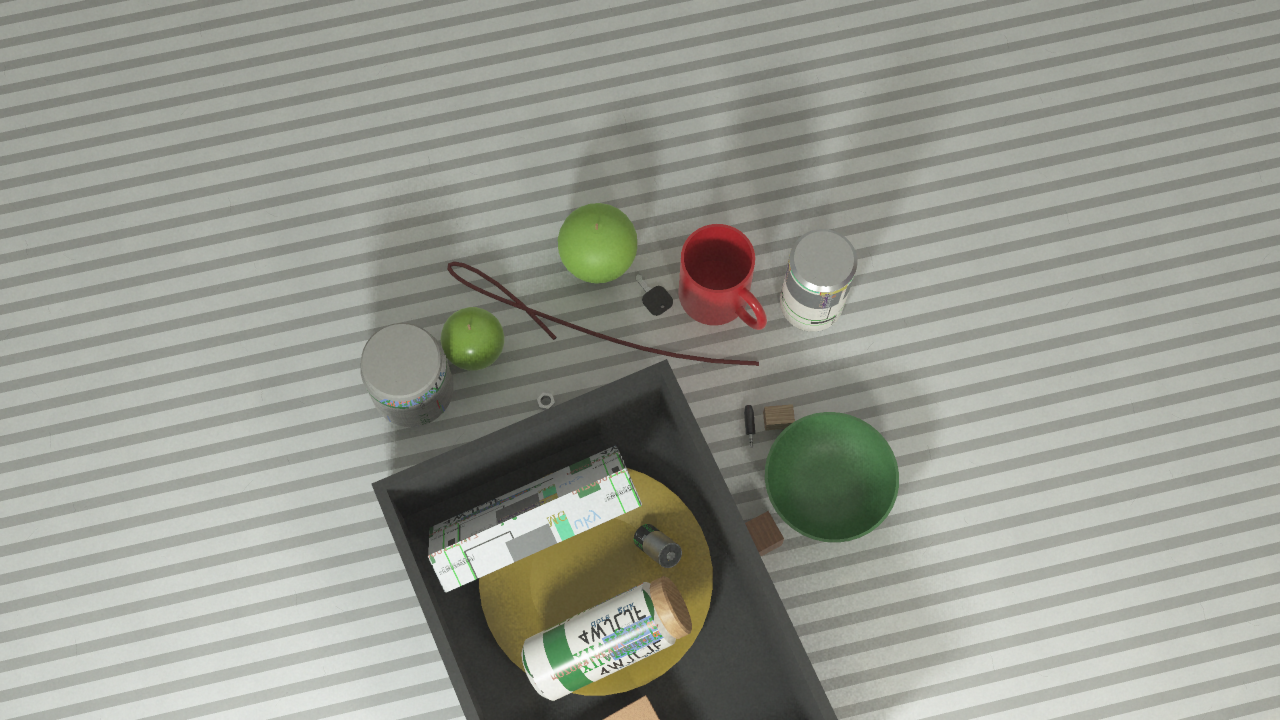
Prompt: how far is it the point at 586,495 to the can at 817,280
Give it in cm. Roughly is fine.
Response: about 31 centimeters

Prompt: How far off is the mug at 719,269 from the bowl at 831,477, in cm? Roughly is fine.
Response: about 25 centimeters

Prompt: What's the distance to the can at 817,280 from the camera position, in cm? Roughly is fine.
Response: about 158 centimeters

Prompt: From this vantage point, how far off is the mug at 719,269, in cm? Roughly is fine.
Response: about 171 centimeters

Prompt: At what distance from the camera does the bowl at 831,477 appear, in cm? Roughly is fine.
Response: about 163 centimeters

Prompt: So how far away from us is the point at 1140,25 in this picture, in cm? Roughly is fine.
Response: about 180 centimeters

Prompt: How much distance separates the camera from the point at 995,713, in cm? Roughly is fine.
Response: about 156 centimeters

